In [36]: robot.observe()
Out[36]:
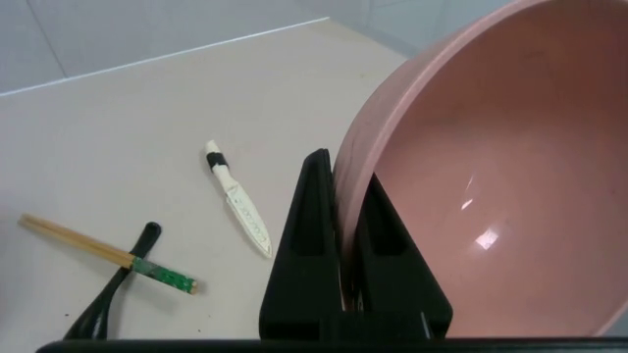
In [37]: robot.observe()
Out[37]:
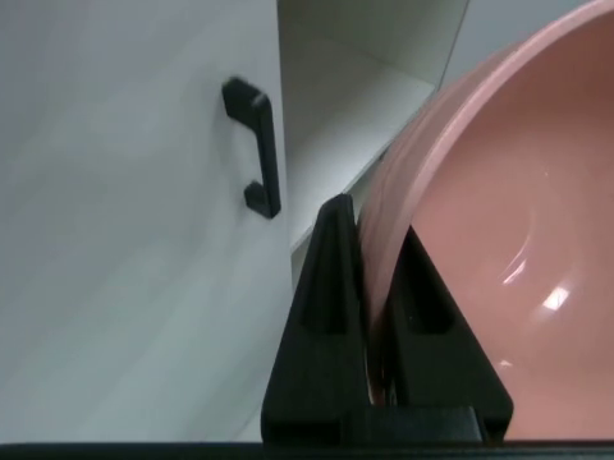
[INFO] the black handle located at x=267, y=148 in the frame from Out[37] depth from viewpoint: 23 cm
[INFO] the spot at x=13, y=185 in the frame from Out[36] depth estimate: 40 cm
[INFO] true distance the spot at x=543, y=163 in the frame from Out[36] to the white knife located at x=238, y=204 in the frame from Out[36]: 32 cm
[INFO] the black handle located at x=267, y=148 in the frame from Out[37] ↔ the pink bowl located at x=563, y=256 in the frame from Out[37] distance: 15 cm
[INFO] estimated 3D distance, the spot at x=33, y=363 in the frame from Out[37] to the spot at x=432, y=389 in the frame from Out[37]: 19 cm
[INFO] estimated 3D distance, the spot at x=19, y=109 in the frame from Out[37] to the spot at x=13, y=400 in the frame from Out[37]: 14 cm
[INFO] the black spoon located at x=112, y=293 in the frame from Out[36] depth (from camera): 29 cm
